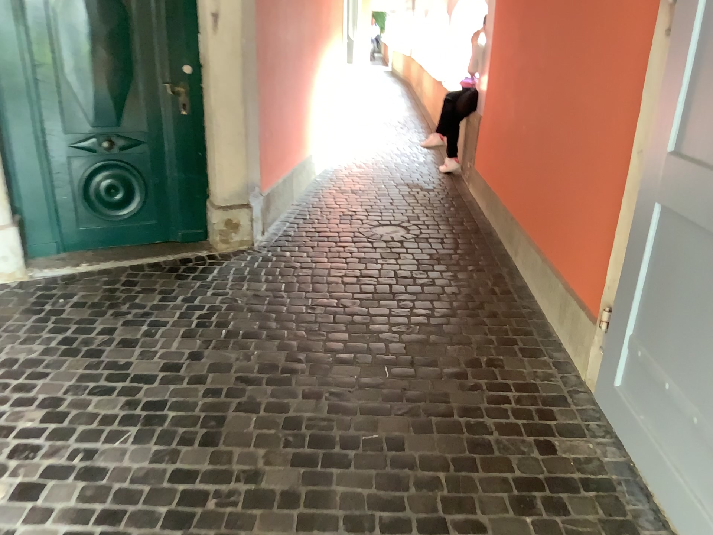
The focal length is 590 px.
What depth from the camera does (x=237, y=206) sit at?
3.66 metres

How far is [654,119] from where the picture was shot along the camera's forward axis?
1876 mm

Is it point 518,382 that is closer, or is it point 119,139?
point 518,382

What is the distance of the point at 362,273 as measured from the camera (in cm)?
340

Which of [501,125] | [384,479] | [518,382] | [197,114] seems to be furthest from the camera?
[501,125]

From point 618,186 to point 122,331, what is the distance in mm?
2239

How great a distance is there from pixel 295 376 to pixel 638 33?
1825 mm

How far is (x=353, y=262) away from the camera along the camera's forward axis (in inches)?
139

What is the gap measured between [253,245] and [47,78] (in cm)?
146

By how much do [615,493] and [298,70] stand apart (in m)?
3.90

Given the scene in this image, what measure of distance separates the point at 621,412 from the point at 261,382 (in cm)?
136

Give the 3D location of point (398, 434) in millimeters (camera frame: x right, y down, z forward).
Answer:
(173, 604, 2139)

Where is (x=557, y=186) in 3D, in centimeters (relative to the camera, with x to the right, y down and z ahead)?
(101, -40, 290)

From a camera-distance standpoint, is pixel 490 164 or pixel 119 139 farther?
pixel 490 164

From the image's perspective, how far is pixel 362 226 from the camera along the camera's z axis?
4098 mm

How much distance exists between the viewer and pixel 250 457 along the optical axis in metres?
2.02

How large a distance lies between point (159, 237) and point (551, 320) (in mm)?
2410

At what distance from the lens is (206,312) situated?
296 centimetres

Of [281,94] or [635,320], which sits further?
[281,94]

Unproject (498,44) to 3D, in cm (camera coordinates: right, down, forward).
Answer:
(105, -159, 421)

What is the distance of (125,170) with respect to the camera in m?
3.55

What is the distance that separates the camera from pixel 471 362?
257 centimetres

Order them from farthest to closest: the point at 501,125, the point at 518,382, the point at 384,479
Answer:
the point at 501,125, the point at 518,382, the point at 384,479
